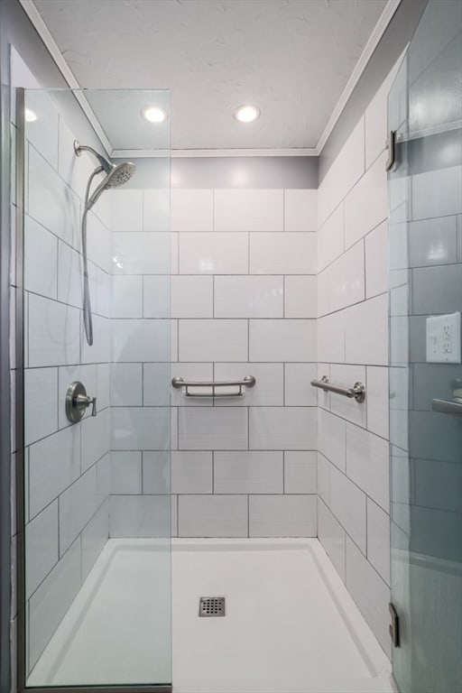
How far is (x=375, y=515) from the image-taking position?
3.92ft

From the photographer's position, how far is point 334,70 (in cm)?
135

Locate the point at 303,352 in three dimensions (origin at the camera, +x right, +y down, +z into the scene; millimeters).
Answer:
(397, 32, 1894)

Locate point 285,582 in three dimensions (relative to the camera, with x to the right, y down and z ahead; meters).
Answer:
(0.25, 1.08, 1.58)

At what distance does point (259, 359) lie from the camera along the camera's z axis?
74.1 inches

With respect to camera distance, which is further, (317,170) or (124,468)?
(317,170)

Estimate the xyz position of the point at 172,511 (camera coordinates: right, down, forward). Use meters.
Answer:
(-0.31, 0.89, 1.87)

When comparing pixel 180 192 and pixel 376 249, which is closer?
pixel 376 249

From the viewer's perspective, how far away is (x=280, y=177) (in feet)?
6.20

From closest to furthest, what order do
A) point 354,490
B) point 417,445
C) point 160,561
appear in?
point 417,445 → point 160,561 → point 354,490

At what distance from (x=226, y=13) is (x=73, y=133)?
24.6 inches

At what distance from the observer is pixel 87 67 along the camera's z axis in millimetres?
1322

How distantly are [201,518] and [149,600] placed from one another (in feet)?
2.45

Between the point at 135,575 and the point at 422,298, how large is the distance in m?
1.23

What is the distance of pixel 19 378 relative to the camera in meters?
1.06

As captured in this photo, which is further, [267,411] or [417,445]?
[267,411]

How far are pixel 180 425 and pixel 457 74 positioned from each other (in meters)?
1.68

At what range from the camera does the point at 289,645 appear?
1.24 meters

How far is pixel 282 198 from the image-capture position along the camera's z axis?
6.20ft

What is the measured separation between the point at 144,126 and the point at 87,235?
0.40 metres

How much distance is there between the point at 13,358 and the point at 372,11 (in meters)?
1.56

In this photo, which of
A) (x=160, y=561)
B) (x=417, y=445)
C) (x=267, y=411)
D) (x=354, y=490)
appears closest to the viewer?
(x=417, y=445)

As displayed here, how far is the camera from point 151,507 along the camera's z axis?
1195 mm
